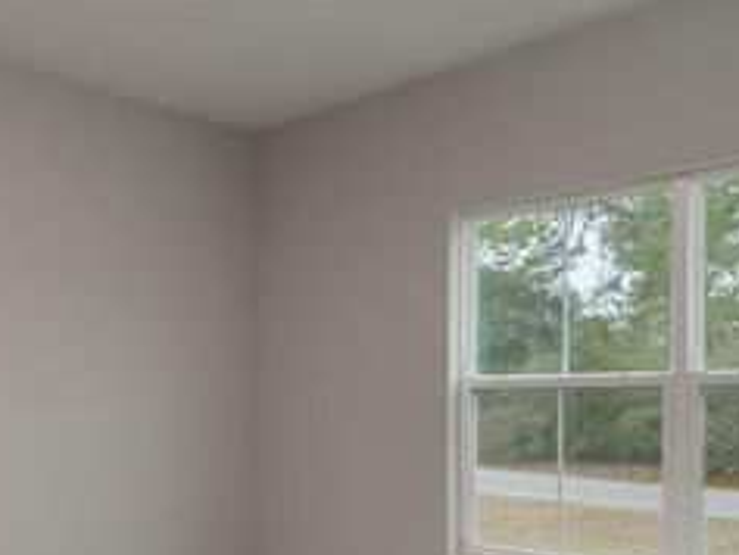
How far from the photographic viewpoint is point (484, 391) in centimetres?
394

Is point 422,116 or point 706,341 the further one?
point 422,116

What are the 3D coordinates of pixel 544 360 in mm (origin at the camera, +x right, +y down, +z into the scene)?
(652, 344, 3843)

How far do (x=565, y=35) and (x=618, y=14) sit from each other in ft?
0.66

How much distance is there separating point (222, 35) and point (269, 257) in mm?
1375

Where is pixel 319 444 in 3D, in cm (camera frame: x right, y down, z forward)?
(-25, 79, 432)

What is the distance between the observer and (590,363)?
373 cm

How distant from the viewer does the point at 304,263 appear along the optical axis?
4480 millimetres

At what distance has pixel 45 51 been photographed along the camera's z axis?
351 cm

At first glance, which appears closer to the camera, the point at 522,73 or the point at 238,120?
the point at 522,73

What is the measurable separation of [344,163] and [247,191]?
603mm

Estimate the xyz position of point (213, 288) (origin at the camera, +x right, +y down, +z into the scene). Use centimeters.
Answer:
(-78, 6, 446)

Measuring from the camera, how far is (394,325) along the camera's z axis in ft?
13.5

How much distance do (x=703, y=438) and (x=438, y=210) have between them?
1340 mm

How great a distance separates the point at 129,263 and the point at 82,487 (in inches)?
40.8

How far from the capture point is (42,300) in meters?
3.62

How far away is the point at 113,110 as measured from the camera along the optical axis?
405 cm

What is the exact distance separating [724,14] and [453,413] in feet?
5.50

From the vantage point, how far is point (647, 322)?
362cm

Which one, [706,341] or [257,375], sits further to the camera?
[257,375]

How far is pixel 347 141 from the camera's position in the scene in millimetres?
4374
